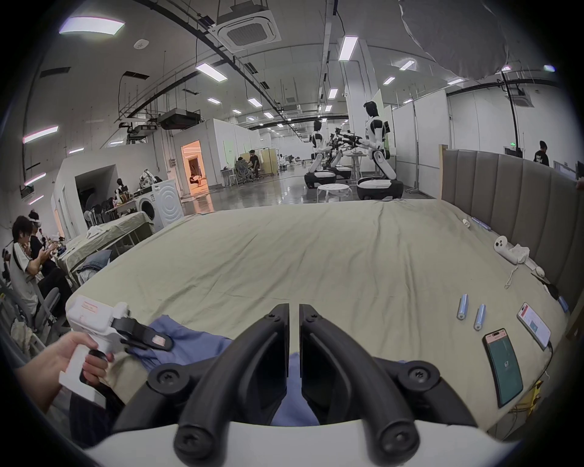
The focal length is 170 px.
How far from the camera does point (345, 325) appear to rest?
0.903 ft

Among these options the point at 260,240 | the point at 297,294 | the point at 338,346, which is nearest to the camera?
the point at 338,346

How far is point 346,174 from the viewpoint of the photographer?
15.424 feet

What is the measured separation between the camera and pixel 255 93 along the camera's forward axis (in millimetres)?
5933

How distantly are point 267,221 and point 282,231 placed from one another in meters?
0.174

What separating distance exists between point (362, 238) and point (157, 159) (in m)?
8.699

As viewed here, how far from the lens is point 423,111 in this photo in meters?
1.888

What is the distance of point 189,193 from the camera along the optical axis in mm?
6997

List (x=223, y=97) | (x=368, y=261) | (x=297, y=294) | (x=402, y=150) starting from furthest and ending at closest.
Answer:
(x=223, y=97), (x=402, y=150), (x=368, y=261), (x=297, y=294)

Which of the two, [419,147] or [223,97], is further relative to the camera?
[223,97]

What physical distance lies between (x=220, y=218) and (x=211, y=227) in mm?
156

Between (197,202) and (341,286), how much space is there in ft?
18.864

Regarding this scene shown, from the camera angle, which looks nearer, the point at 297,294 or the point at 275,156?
the point at 297,294

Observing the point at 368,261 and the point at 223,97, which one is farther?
the point at 223,97

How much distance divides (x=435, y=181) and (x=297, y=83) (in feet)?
24.469

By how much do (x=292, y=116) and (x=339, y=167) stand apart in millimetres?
4415

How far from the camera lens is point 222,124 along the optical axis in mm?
6251

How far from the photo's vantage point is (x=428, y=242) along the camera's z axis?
47.2 centimetres

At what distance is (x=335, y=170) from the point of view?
15.067 feet

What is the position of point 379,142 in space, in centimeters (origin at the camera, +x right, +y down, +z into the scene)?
(121.5, -126.5, 199.0)

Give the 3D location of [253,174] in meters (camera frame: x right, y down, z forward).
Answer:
(-1.665, -2.537, 7.050)

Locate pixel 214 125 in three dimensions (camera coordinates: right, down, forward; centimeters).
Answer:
(-322.4, -453.2, 587.3)

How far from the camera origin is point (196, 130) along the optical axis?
19.573 feet
